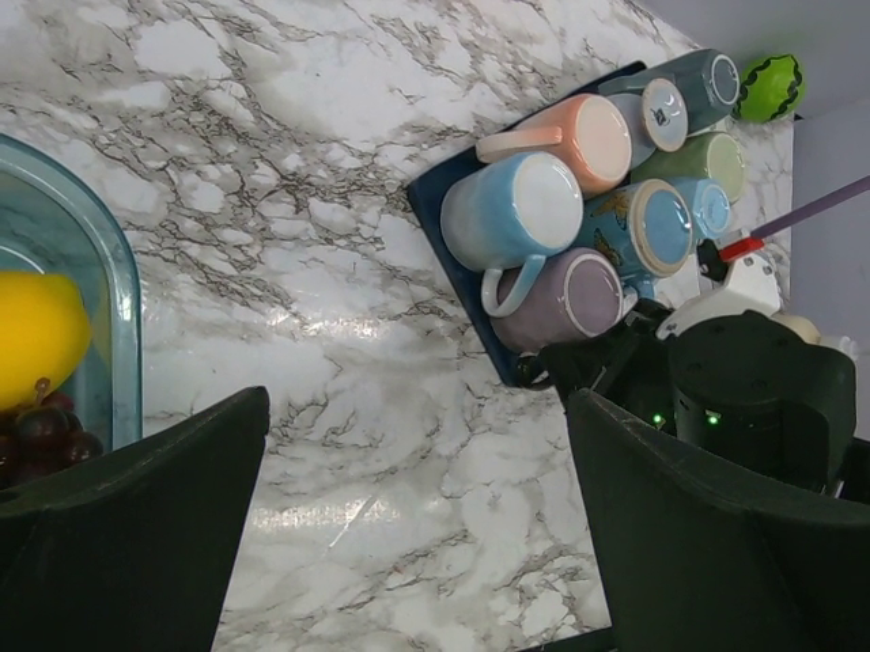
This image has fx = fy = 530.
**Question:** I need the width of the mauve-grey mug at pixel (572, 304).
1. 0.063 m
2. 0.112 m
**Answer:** 1

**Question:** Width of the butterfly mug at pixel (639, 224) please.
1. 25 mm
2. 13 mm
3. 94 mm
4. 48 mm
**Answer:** 3

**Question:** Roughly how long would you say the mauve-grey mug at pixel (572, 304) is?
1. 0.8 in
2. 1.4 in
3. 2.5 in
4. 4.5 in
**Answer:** 4

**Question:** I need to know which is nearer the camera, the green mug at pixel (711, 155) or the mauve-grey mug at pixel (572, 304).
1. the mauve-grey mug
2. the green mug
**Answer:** 1

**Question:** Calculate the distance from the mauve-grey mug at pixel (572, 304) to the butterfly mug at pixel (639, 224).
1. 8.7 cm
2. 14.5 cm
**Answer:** 1

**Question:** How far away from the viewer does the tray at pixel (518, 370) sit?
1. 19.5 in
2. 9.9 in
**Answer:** 1

